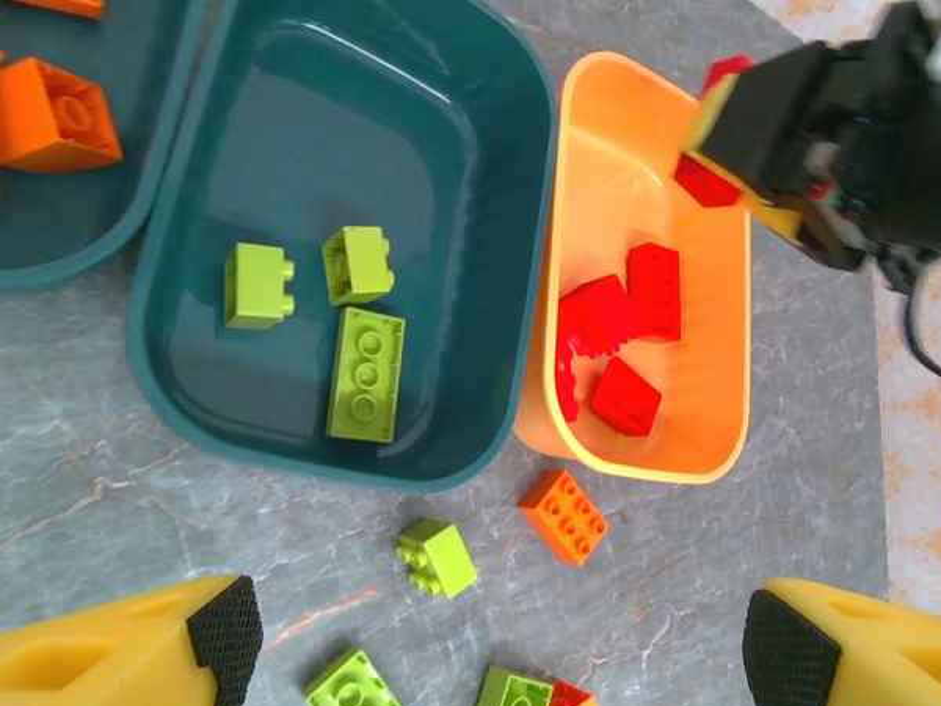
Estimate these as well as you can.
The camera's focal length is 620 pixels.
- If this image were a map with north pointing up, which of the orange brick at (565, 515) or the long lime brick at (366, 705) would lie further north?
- The orange brick.
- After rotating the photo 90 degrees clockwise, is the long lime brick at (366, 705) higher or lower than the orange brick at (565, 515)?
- Higher.
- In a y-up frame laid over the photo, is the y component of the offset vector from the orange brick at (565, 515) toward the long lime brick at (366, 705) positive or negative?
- Negative.
